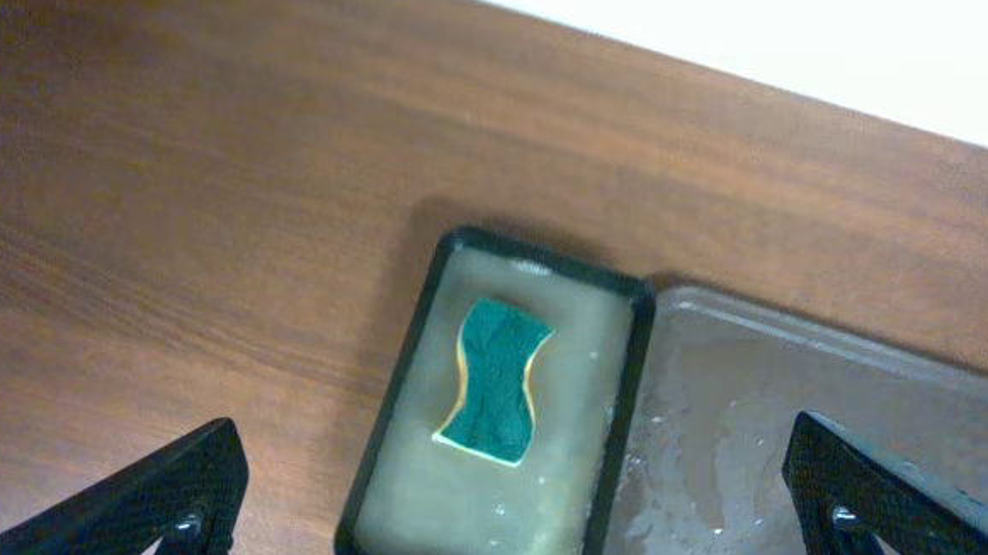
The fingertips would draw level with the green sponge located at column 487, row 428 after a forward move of 0.247m.
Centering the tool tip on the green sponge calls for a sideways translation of 0.025m left.
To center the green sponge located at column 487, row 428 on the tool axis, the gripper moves 0.025m left and 0.233m down.
